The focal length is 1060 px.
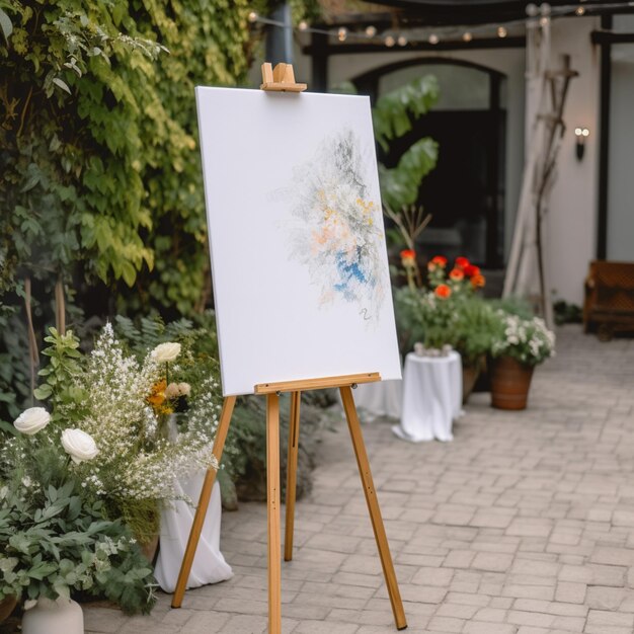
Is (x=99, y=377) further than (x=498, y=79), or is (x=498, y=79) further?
(x=498, y=79)

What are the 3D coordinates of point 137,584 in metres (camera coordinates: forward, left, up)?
(4.65, 0.79, -1.17)

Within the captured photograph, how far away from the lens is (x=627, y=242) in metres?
13.5

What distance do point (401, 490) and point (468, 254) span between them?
784 centimetres

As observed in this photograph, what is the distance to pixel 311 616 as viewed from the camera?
187 inches

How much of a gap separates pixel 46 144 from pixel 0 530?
2.20 meters

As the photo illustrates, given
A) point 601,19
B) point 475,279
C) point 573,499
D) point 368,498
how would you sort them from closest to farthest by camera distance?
point 368,498
point 573,499
point 475,279
point 601,19

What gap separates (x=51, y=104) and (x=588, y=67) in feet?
29.8

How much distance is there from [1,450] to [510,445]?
408 cm

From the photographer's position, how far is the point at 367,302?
4.71 m

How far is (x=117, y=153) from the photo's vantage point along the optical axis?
5.83 meters

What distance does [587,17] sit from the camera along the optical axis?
13.0m

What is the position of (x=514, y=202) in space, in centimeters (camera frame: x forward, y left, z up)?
(1365, -254, 148)

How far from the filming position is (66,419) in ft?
15.8

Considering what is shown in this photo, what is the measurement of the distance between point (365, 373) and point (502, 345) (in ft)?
13.5

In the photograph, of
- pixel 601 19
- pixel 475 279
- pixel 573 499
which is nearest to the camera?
pixel 573 499

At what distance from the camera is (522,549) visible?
18.3 feet

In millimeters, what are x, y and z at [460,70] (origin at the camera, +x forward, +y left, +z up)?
(13875, -1870, 3218)

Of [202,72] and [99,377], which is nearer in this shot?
[99,377]

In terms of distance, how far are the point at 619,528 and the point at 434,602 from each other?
4.93 feet

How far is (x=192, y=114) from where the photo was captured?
6.96 m

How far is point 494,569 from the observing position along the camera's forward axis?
17.3 feet
